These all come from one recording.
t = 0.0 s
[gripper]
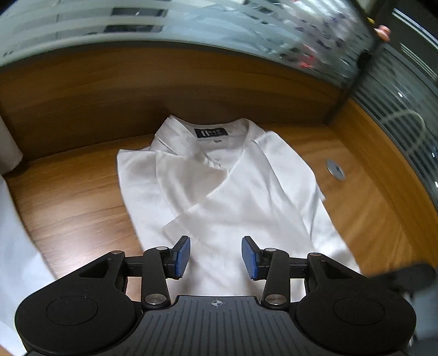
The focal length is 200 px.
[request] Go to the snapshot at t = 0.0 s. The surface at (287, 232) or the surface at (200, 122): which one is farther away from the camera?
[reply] surface at (200, 122)
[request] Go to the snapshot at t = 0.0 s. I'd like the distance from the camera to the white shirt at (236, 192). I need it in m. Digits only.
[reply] 0.243
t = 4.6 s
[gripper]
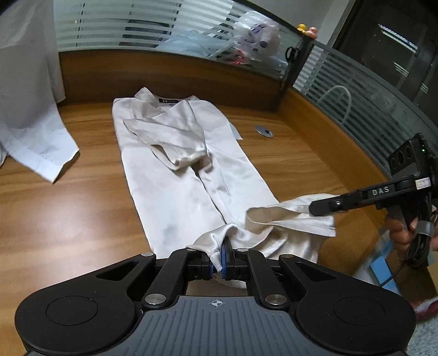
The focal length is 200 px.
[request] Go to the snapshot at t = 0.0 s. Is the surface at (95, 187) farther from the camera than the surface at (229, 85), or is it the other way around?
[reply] surface at (229, 85)
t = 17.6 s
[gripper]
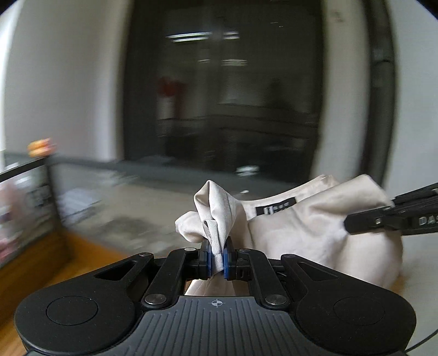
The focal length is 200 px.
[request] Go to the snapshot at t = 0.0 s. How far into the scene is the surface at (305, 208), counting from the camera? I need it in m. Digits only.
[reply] 0.271
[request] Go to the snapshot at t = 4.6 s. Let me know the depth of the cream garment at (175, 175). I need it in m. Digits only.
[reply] 0.321
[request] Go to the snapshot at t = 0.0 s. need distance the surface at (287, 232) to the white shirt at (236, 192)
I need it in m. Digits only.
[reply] 0.081
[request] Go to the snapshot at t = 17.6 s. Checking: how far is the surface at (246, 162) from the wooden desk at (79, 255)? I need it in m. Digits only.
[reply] 1.091
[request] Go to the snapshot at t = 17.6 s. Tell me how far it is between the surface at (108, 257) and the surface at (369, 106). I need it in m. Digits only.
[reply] 1.278
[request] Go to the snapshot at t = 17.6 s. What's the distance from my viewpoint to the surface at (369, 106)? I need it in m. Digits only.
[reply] 0.806
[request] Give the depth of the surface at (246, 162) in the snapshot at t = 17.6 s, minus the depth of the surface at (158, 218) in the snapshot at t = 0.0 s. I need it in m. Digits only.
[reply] 1.134
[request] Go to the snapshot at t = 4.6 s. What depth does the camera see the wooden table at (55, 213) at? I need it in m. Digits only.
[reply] 0.207
